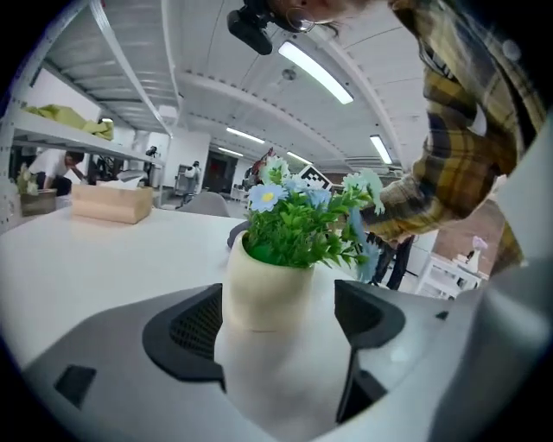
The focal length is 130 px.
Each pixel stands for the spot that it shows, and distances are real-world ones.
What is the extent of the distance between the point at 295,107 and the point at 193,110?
3.014 m

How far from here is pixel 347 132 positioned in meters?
2.691

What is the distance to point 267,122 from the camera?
3199 millimetres

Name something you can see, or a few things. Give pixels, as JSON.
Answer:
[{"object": "pot", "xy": [275, 284]}, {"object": "tan box", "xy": [107, 203]}]

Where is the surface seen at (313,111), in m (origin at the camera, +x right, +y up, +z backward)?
(0.734, 2.373, -2.341)

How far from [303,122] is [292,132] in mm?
691

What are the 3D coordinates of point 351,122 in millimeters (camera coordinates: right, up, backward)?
(1569, 2148, -2264)

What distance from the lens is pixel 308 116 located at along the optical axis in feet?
8.453

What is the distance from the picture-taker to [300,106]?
7.484ft

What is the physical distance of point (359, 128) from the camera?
2350mm

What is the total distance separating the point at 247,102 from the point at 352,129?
246.7 cm

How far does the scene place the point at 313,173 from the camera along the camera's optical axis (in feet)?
0.825

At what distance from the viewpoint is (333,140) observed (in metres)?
3.321

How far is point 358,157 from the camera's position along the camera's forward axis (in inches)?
144.96

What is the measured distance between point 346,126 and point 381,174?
2261 mm
